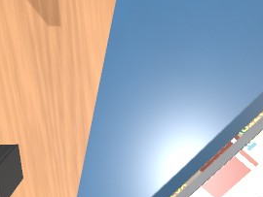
What's the length of the vector from the point at x=202, y=93 to the point at x=32, y=181?
[a] 220 mm [b] 108 mm
b
Next, the distance between the point at x=45, y=172 and the point at x=11, y=1.
[a] 172 mm [b] 94 mm
b
i need the depth for the point at x=32, y=181
[a] 209 mm [b] 108 mm
a
Compare the depth of the point at x=57, y=177 and the point at x=152, y=25. Which is farther?
[a] the point at x=152, y=25 [b] the point at x=57, y=177
b
Work out how far the point at x=11, y=1 is from the camera's viewpoint.
[a] 105 mm [b] 39 mm [c] 173 mm [d] 64 mm
c
In this image, is the point at x=202, y=93 over 300 mm away from the camera?
[a] Yes [b] No
b
